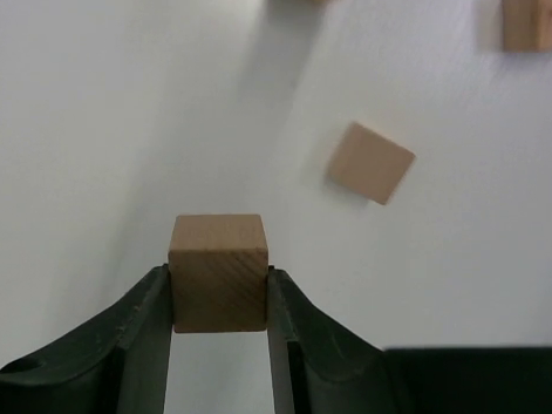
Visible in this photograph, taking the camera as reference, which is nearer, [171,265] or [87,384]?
[87,384]

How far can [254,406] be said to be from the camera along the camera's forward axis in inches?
12.38

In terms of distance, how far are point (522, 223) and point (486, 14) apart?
0.398ft

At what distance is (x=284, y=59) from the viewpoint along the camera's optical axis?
0.245 metres

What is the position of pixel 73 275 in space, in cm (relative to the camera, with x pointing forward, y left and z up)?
(27.4, 12.6, -4.2)

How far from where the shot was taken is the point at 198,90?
0.807 feet

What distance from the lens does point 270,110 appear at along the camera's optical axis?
0.828 ft

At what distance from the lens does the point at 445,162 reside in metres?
0.269

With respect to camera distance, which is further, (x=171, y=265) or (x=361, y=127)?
(x=361, y=127)

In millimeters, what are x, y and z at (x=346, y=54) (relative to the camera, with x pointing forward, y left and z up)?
(246, -36, 80)

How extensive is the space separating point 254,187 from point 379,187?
7.0 cm

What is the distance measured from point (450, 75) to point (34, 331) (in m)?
0.294

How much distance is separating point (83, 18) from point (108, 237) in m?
0.121

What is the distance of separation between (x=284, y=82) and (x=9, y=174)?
163 mm

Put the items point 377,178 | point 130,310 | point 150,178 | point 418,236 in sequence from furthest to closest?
point 418,236 > point 150,178 > point 377,178 > point 130,310

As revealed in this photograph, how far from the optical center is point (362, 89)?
0.253 meters

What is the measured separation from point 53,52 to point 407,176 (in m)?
0.205

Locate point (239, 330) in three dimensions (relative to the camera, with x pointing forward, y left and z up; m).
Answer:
(0.150, 0.012, -0.041)

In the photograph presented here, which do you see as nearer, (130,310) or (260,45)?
(130,310)

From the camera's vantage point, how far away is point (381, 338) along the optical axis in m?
0.304

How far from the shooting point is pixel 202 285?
14.3 centimetres

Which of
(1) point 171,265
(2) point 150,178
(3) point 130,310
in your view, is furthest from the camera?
(2) point 150,178

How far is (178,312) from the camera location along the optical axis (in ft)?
0.476
